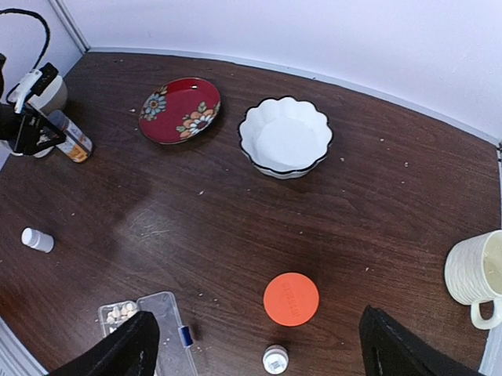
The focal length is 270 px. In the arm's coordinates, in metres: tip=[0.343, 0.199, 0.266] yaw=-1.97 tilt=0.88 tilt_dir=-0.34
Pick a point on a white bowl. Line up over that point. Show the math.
White bowl: at (286, 136)
Spot straight below the gripper: (270, 317)
Offset right in the image ≈ 0.030 m
Offset up in the image ≈ 0.266 m
Image right, in the arm's axes = (cos(yaw), sin(yaw)) = (cos(-1.97), sin(-1.97)) = (-0.389, -0.921)
Image up, in the arm's axes = (-sin(yaw), cos(yaw)) = (0.921, -0.389)
Move = offset right * image right + offset up * image up = 0.030 * (-0.389, -0.921) + 0.266 * (0.921, -0.389) = (0.233, -0.131) m
Target = tip + move = (0.343, 0.199) + (0.233, -0.131) = (0.576, 0.068) m
Length of the move = sqrt(0.233^2 + (-0.131)^2) = 0.267 m
Lined up before moving (within 0.02 m)? 0.267 >= 0.02, so no
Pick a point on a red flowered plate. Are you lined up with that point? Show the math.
Red flowered plate: at (182, 107)
Spot straight below the gripper: (270, 317)
Offset right in the image ≈ -0.155 m
Offset up in the image ≈ 0.349 m
Image right, in the arm's axes = (cos(yaw), sin(yaw)) = (cos(-1.97), sin(-1.97)) = (-0.389, -0.921)
Image up, in the arm's axes = (-sin(yaw), cos(yaw)) = (0.921, -0.389)
Move = offset right * image right + offset up * image up = -0.155 * (-0.389, -0.921) + 0.349 * (0.921, -0.389) = (0.382, 0.007) m
Target = tip + move = (0.343, 0.199) + (0.382, 0.007) = (0.725, 0.206) m
Length of the move = sqrt(0.382^2 + 0.007^2) = 0.382 m
Lined up (within 0.02 m)? 0.382 >= 0.02, so no
